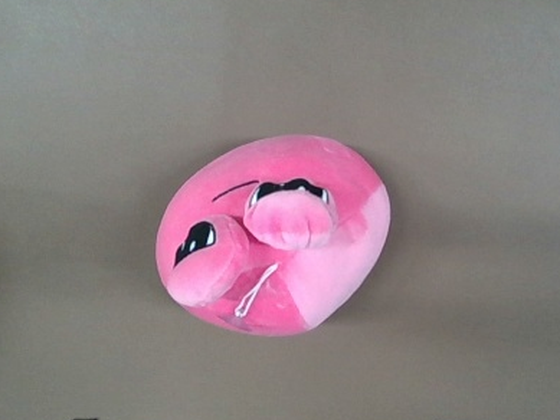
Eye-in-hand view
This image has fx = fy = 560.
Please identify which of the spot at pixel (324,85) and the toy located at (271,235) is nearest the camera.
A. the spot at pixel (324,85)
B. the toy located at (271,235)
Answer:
B
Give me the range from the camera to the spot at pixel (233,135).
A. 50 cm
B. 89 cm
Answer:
A
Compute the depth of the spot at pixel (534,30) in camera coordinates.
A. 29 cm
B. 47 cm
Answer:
B
